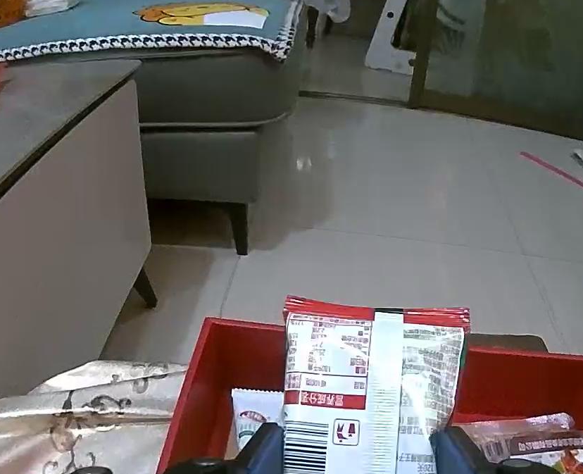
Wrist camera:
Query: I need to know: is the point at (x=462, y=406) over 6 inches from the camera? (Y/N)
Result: Y.
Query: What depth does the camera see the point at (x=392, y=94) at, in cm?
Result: ~183.6 centimetres.
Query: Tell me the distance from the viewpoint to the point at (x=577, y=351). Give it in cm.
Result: ~78.2 centimetres.
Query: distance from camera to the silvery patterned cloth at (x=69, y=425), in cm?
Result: ~32.0 centimetres.
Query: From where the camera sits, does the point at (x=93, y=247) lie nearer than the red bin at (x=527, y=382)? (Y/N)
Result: N.
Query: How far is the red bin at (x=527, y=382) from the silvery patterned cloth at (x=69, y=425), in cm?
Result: ~31.8 centimetres.
